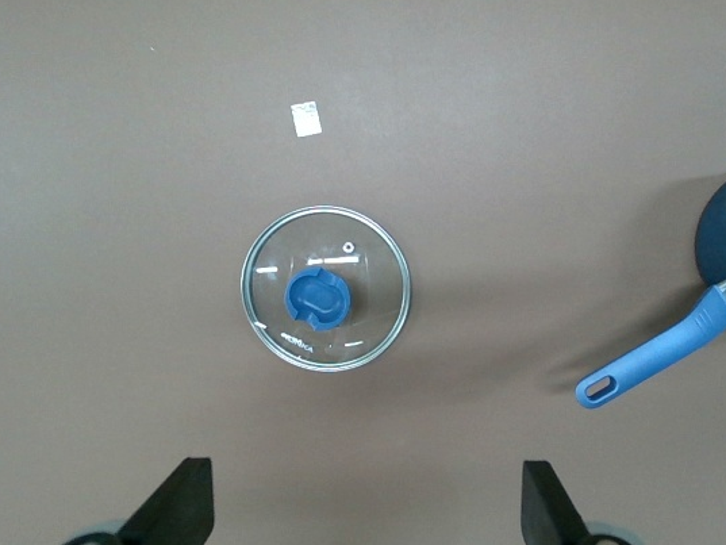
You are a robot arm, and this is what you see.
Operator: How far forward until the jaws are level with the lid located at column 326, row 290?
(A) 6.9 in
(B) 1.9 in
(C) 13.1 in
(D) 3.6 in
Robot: C
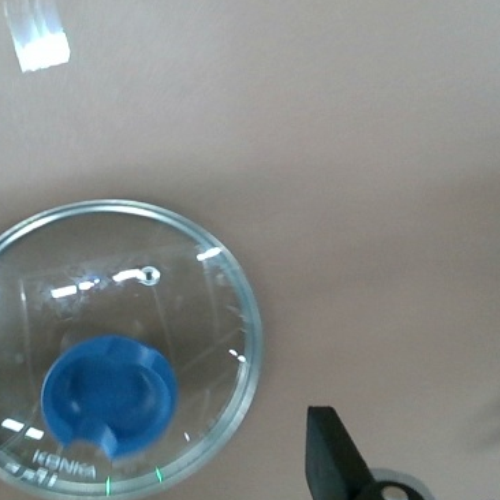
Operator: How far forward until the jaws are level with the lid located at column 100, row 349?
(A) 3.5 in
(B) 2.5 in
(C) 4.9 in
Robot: A
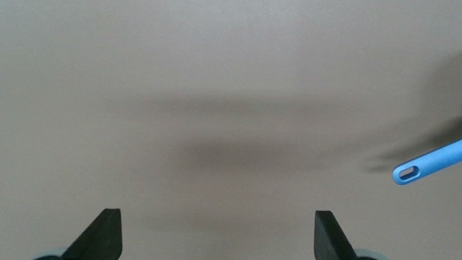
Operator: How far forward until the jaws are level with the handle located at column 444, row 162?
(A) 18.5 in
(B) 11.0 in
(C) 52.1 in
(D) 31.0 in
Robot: B
